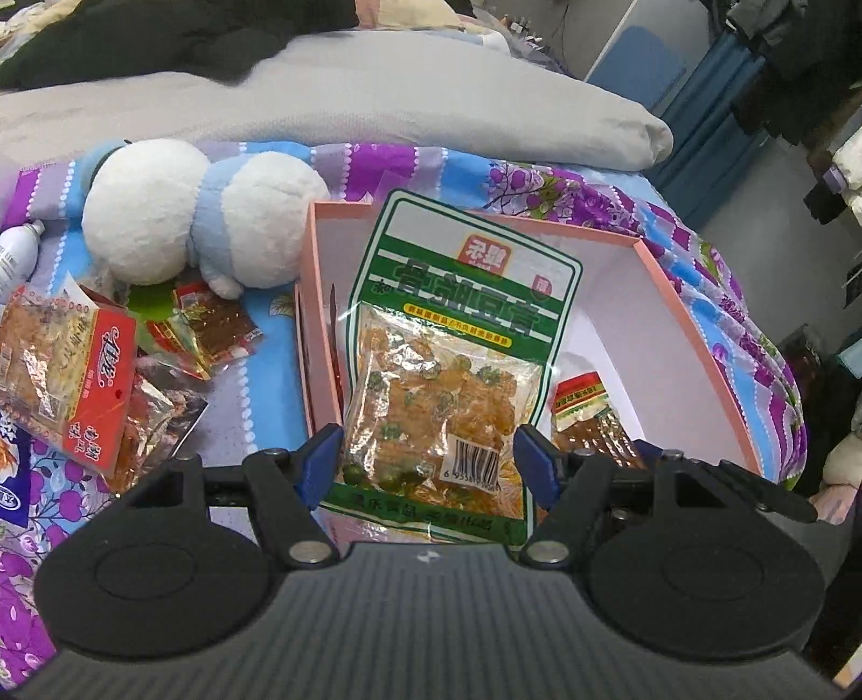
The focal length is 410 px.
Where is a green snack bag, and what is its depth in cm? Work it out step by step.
Position in the image: (459, 307)
Edges: (347, 351), (548, 390)
Size in pixels = sqrt((548 - 347)^2 + (390 - 351)^2) = 205 px
True size ≈ 9.0 cm
Depth = focal length * true size / size in pixels = 410 * 9.0 / 205 = 18.0 cm
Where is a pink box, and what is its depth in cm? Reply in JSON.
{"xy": [630, 324], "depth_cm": 41.0}
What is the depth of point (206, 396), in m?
0.270
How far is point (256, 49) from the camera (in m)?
0.455
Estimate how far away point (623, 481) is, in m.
0.089
